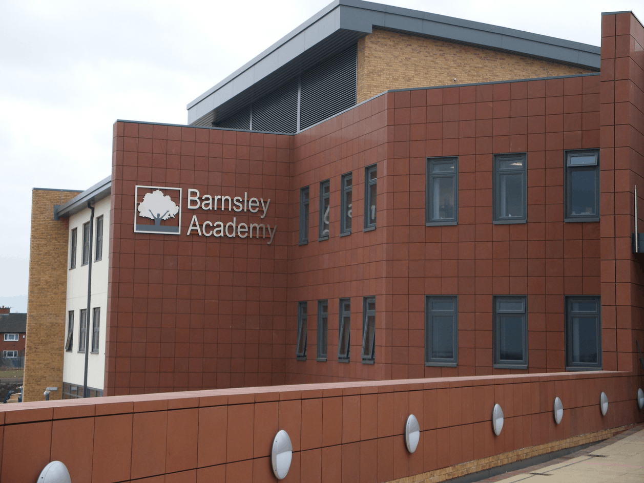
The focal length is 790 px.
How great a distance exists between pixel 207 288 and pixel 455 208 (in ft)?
27.9

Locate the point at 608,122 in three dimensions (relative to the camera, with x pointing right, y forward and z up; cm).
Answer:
(591, 1617, 246)

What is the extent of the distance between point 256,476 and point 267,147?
1878cm

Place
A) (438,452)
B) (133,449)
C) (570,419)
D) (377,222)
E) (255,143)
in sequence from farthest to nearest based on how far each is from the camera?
(255,143)
(377,222)
(570,419)
(438,452)
(133,449)

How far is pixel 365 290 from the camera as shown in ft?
67.6

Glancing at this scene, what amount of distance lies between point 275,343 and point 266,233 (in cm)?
346

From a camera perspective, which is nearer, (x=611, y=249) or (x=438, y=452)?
(x=438, y=452)

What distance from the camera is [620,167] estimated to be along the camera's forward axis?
15.9 m

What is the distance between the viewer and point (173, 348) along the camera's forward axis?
2352cm

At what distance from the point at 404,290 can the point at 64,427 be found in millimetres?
14840

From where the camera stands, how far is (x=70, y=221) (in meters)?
35.1

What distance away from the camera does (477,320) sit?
18.8 metres

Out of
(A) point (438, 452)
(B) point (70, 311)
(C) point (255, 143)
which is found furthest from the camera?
(B) point (70, 311)

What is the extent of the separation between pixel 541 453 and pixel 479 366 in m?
7.26

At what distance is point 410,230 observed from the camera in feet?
64.4

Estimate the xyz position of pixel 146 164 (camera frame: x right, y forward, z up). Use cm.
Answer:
(-531, 2380, 234)

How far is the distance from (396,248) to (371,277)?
3.77 ft

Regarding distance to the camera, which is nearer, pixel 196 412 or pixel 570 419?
pixel 196 412

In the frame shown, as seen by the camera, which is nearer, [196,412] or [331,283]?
[196,412]

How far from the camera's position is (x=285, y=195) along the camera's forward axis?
25.0 m

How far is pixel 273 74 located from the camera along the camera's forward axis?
28.7 meters

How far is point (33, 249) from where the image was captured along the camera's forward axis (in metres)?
34.7

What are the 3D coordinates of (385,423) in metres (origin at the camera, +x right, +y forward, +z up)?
(0.67, 8.41, -1.95)
